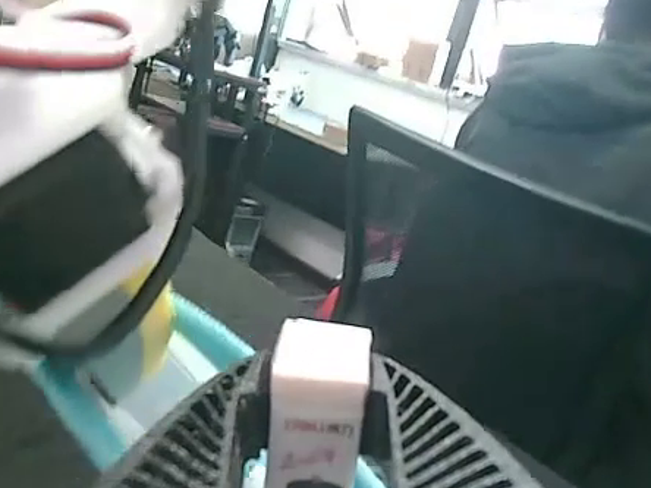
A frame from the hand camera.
* **the surface at 625,337 depth estimate:** 64.0 cm
* **the surface at 620,249 ↔ the surface at 354,10 distance:** 282.6 cm
* **the surface at 645,290 depth value:** 62.3 cm
* **dist the surface at 625,337 to the surface at 647,264:** 7.7 cm
* **the surface at 647,264 camera distance:** 61.8 cm
* **Euclidean distance the surface at 619,342 to the surface at 645,290:** 5.8 cm
* **further back: the surface at 620,249 or the surface at 354,10:** the surface at 354,10
* **camera-to-surface at 462,372 distance:** 72.4 cm
